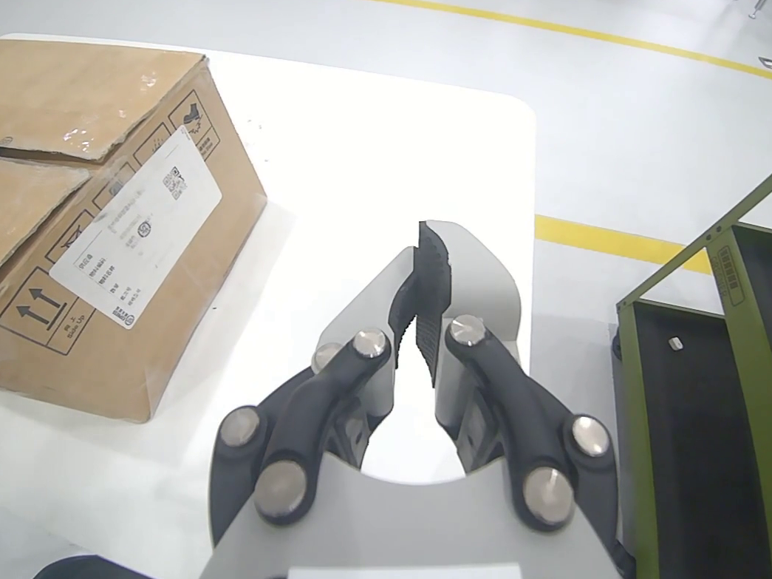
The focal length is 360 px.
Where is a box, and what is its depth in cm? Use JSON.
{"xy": [89, 228], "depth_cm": 20.6}
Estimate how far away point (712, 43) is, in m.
2.03
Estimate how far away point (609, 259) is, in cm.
115.5
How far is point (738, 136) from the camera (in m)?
1.56
